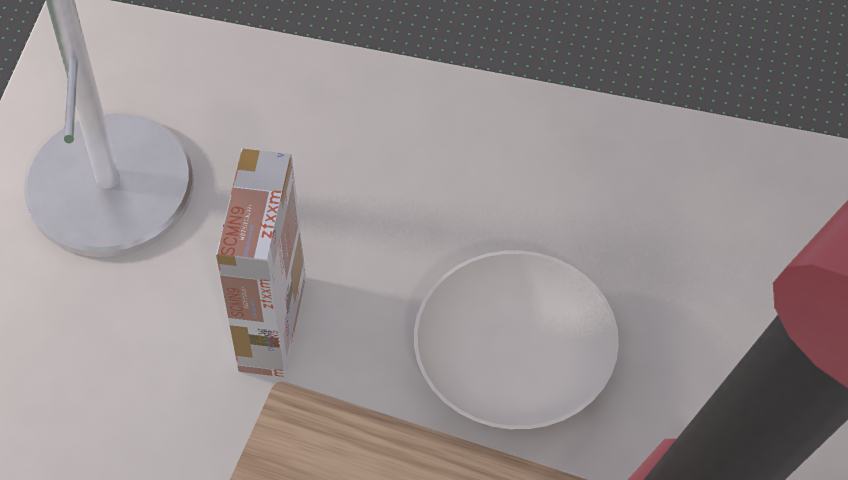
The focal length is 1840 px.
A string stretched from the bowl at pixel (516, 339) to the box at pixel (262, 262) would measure 0.25m.
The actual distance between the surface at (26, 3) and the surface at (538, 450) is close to 1.54m.
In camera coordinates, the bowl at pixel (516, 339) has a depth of 1.45m.
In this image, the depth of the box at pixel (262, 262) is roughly 1.30m.
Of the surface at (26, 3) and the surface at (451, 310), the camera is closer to the surface at (451, 310).
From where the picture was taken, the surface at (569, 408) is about 1.40m away.
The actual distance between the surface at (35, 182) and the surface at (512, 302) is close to 0.41m.
